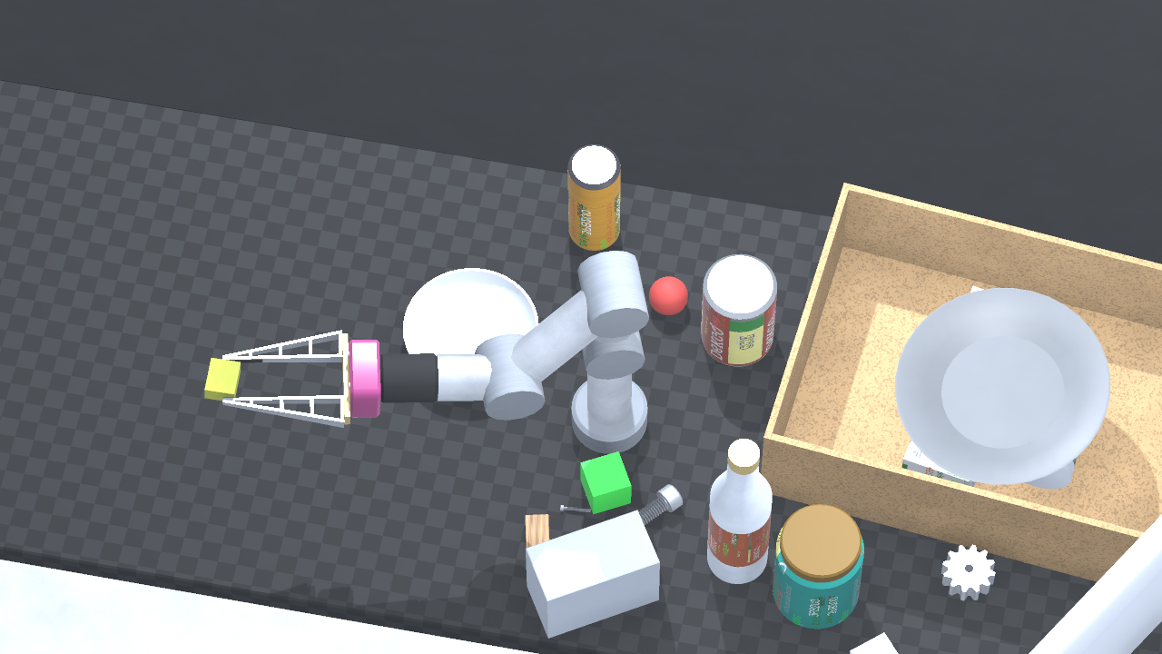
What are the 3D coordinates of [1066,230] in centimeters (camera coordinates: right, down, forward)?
(56.5, -11.3, 500.8)

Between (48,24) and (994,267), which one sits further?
(48,24)

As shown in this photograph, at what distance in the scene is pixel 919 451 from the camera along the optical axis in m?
4.24

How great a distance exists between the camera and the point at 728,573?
4.24 meters

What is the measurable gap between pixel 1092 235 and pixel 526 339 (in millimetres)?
1106

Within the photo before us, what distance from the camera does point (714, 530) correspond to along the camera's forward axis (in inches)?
164.42

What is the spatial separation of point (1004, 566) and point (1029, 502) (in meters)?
0.12

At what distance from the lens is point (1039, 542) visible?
4216 millimetres

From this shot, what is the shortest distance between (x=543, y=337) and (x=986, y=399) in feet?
1.54

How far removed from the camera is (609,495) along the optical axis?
4.26 meters

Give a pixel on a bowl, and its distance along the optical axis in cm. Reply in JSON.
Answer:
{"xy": [466, 312], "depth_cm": 439.5}

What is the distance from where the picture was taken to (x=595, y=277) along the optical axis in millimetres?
4085

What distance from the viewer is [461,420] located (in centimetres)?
434.2

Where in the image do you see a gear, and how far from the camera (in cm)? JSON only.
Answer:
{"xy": [968, 572], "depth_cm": 423.6}

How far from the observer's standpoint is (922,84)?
4.79 m

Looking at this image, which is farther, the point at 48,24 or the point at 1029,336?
the point at 48,24

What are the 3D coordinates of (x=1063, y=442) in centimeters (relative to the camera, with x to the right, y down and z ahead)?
(47.4, 11.4, 422.2)

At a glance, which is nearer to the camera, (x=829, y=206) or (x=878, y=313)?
(x=878, y=313)

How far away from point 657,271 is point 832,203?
0.68 meters
